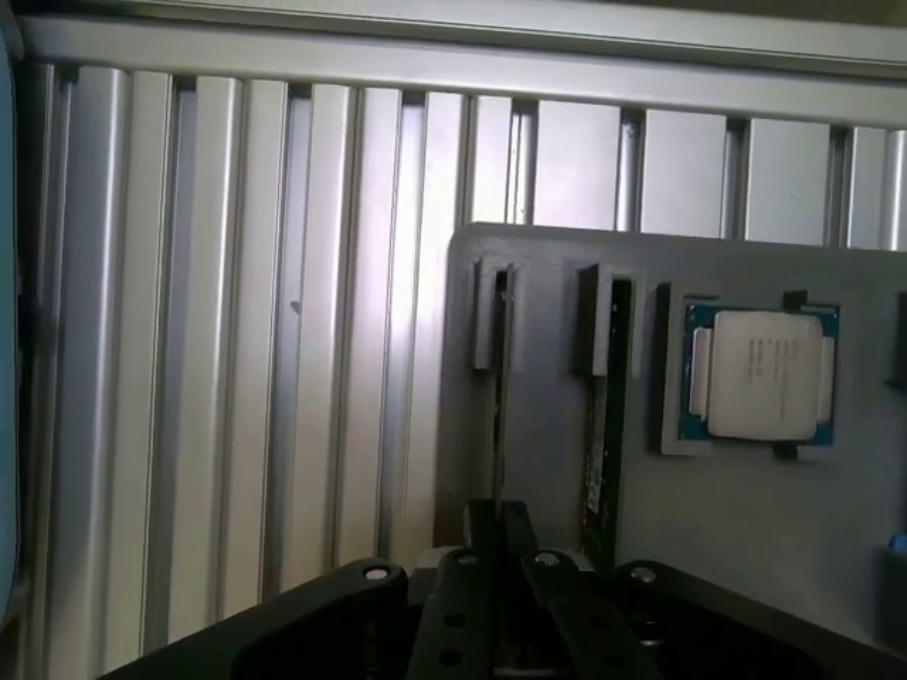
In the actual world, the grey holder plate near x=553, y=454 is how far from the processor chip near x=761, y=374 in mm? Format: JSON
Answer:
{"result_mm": 73}
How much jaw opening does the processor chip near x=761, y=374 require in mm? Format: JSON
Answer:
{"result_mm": 51}
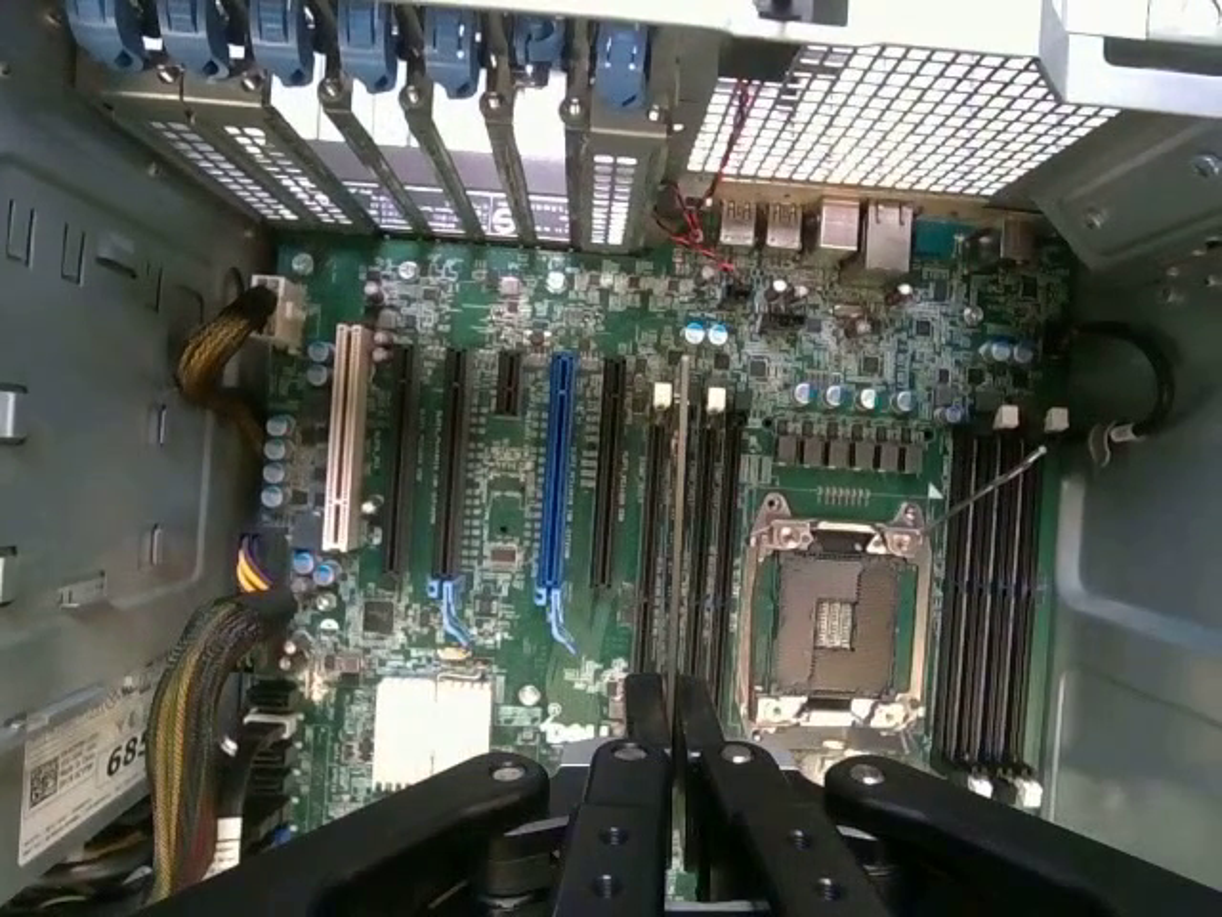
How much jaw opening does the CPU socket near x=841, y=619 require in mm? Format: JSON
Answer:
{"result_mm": 77}
